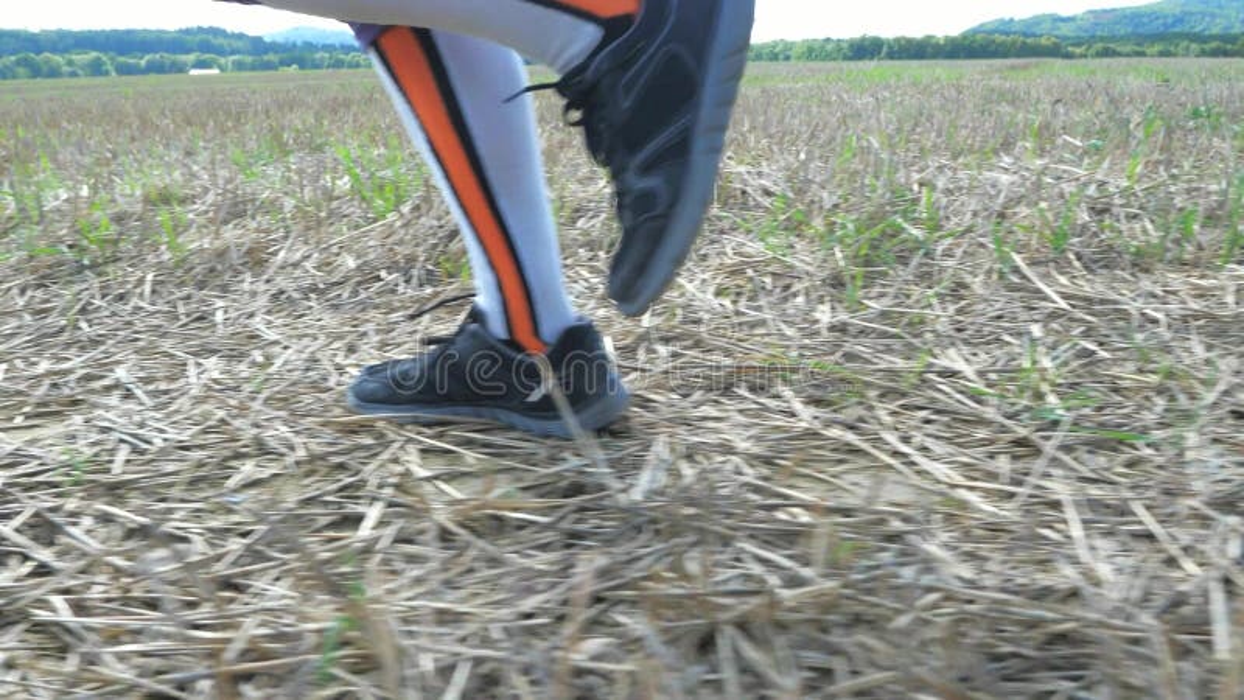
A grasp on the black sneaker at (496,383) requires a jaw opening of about 0.11 metres.
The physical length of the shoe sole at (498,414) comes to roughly 0.28 metres.
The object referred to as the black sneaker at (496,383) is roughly 0.28 metres long.
